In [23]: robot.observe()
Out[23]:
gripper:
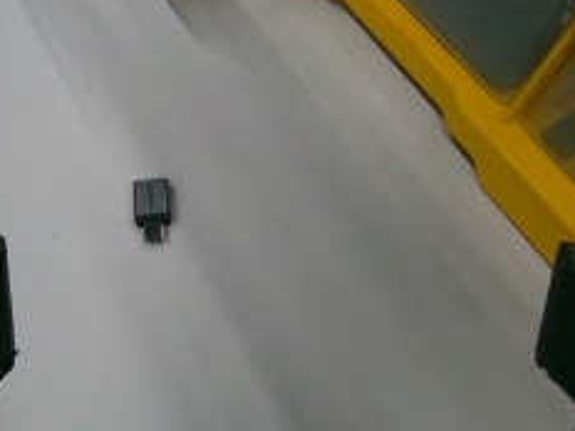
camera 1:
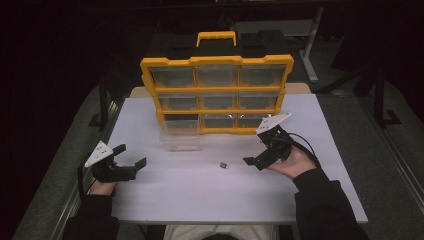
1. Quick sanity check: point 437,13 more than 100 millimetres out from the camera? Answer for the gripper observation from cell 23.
yes
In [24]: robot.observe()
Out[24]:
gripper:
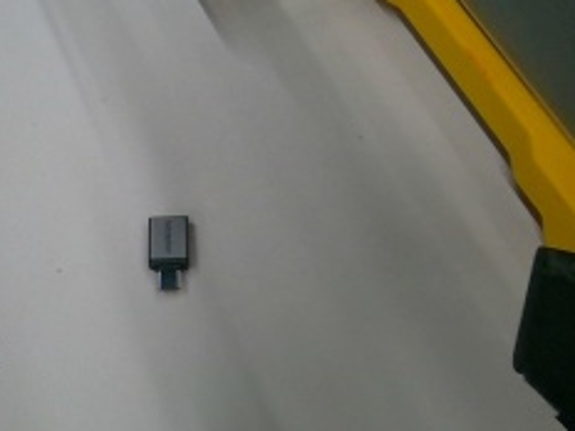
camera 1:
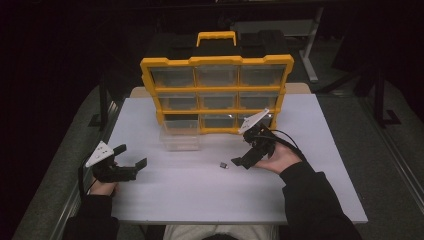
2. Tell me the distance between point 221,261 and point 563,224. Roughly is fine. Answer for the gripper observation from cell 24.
roughly 118 millimetres
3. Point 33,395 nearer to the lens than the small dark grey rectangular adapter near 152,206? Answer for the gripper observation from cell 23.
yes
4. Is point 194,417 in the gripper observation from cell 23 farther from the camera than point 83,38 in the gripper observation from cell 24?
no
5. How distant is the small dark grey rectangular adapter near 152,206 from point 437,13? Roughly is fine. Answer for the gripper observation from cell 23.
roughly 143 millimetres
